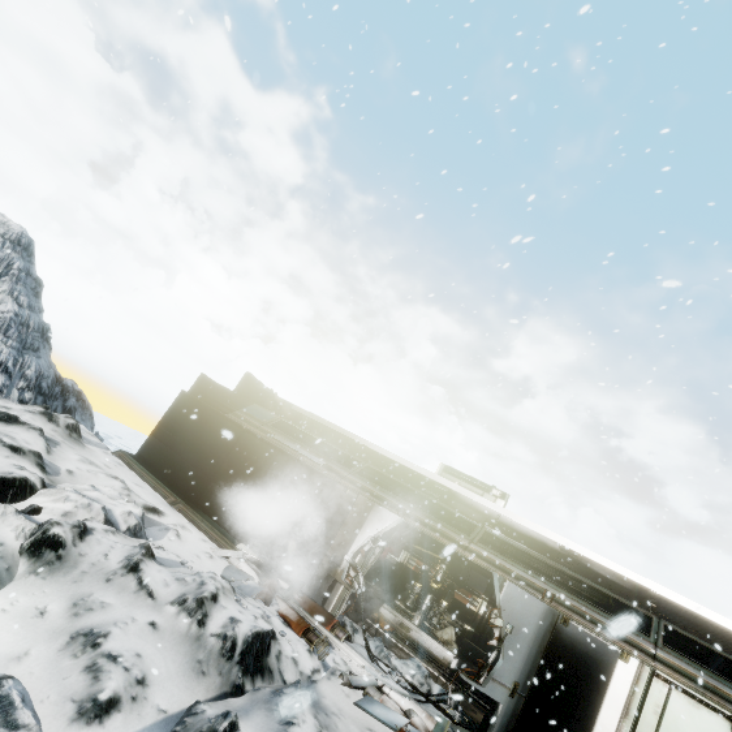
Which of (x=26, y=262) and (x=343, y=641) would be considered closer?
(x=343, y=641)

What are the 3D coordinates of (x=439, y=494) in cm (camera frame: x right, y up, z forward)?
(212, -381, 1213)

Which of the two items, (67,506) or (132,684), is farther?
(67,506)

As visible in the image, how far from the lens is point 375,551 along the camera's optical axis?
9.87m

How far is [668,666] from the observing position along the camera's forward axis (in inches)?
289

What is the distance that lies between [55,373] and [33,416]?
160 inches

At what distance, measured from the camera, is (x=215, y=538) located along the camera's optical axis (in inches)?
408

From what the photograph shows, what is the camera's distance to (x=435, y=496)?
12.0m

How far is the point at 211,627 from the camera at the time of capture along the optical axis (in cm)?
605

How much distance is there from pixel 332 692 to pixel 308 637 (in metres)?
1.01

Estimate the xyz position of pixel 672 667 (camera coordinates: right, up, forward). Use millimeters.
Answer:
(5335, -5308, 7343)

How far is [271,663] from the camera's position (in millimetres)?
6368

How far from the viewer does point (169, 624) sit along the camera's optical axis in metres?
5.87

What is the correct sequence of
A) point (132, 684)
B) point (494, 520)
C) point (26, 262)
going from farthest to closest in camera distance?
point (26, 262) → point (494, 520) → point (132, 684)

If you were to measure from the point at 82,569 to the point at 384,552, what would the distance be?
595 inches

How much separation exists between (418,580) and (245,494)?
768cm

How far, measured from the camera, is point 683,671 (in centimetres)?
730

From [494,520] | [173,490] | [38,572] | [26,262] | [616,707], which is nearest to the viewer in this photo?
[38,572]

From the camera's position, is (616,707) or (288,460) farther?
(288,460)

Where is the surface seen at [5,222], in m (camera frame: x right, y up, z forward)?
(-12.26, 4.81, 13.77)

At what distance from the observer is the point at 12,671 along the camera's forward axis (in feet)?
14.4

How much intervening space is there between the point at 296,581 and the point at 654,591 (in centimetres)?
847

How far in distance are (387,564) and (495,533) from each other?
10.1 metres
